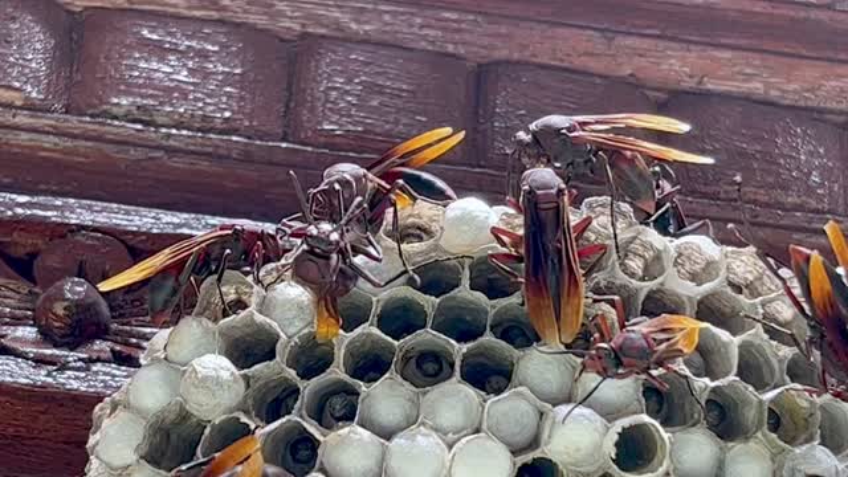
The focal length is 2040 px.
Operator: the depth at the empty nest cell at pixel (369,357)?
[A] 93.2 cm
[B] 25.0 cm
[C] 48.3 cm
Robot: [B] 25.0 cm
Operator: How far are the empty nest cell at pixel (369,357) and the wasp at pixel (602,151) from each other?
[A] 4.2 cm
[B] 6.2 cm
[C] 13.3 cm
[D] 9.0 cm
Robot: [A] 4.2 cm
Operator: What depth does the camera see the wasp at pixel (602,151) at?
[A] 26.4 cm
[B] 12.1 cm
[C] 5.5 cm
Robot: [A] 26.4 cm
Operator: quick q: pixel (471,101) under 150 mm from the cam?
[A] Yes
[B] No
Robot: [B] No
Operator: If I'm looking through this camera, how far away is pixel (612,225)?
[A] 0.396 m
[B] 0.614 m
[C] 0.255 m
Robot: [C] 0.255 m
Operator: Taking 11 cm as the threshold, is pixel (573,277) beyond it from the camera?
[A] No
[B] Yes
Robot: [B] Yes
